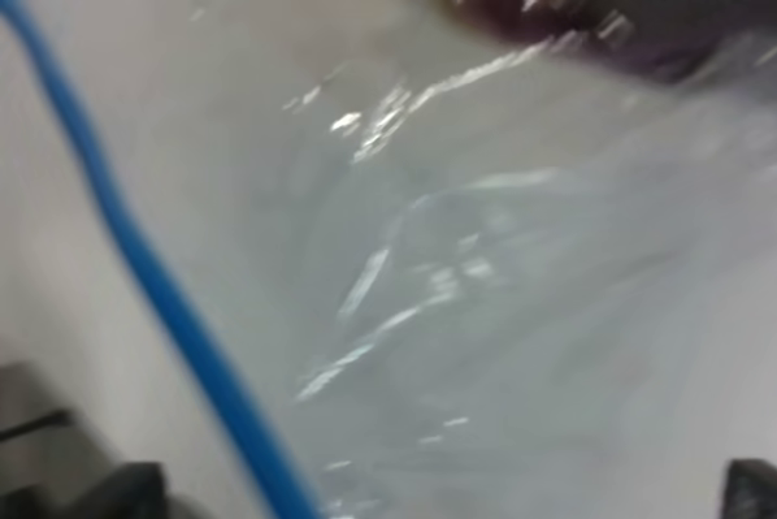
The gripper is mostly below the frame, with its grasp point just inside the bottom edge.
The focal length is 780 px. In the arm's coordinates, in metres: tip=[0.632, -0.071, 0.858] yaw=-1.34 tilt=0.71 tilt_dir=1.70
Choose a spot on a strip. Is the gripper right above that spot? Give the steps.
Strip: pixel (170, 314)
Spot straight below the gripper: (732, 316)
Error right in the image ~ -0.287 m
Error up in the image ~ -0.062 m
Image right, in the arm's axes = (cos(yaw), sin(yaw)) = (cos(-1.34), sin(-1.34)) = (0.229, -0.973)
Image up, in the arm's axes = (-sin(yaw), cos(yaw)) = (0.973, 0.229)
Move = error right * image right + error up * image up = -0.287 * (0.229, -0.973) + (-0.062) * (0.973, 0.229) = (-0.126, 0.265) m
Target = tip + move = (0.632, -0.071) + (-0.126, 0.265) = (0.506, 0.194) m
Length of the move = sqrt((-0.126)**2 + 0.265**2) = 0.293 m
Lined up (within 0.02 m)? 0.293 >= 0.02, so no
